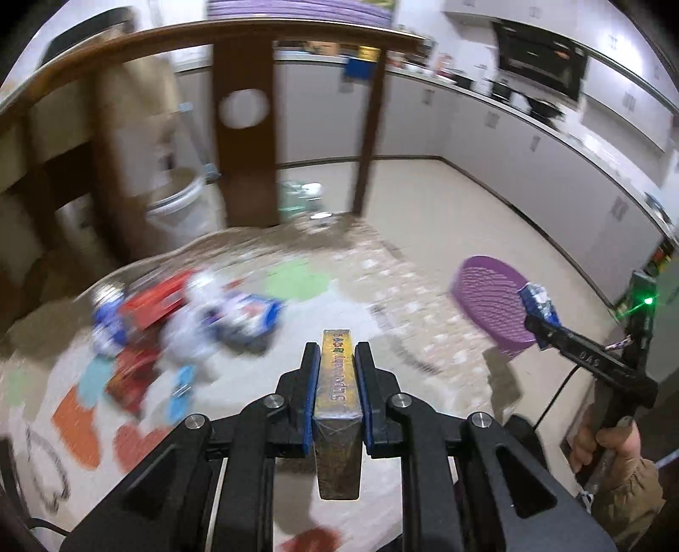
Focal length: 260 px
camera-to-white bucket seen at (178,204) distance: 688 millimetres
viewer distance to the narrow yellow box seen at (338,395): 86 millimetres
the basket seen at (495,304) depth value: 512 millimetres
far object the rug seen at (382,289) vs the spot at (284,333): the rug seen at (382,289)
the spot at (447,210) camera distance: 1471 millimetres
